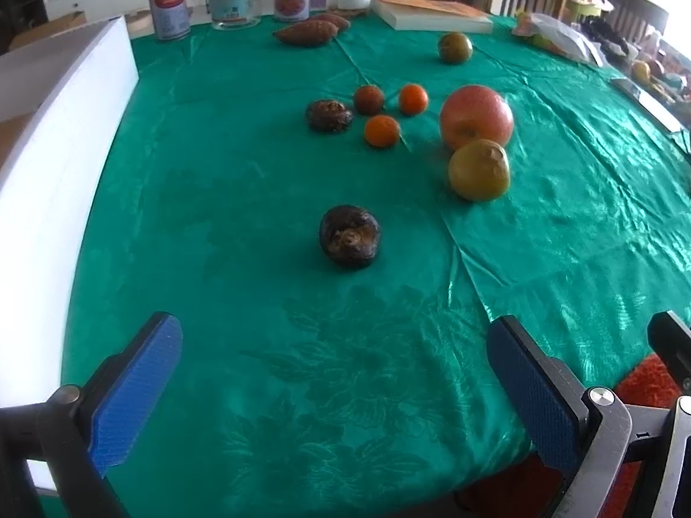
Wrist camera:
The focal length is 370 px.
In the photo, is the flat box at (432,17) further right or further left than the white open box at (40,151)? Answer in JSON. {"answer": "right"}
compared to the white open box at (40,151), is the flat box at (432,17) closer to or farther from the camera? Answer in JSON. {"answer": "farther"}
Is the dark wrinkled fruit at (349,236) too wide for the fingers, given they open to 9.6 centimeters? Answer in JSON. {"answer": false}
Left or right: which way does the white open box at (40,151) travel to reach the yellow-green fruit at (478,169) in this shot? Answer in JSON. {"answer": "right"}
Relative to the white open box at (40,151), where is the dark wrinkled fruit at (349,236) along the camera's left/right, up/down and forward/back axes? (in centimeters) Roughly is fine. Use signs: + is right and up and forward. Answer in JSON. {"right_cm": 21, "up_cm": -6, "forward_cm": 4}
